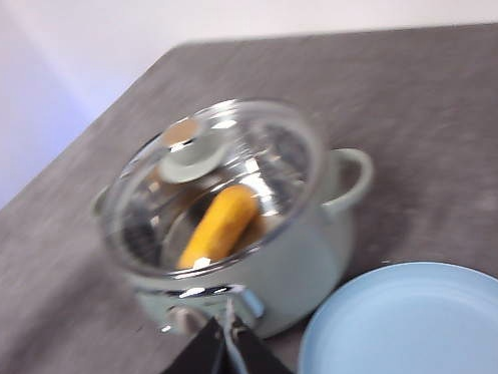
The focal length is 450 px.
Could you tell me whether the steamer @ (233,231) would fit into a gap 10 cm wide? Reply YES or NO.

NO

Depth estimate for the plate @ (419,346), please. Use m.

Roughly 0.391 m from the viewpoint.

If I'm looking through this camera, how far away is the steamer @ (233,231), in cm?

It's 47.9 cm away.

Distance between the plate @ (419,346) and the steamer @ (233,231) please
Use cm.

~20.7 cm

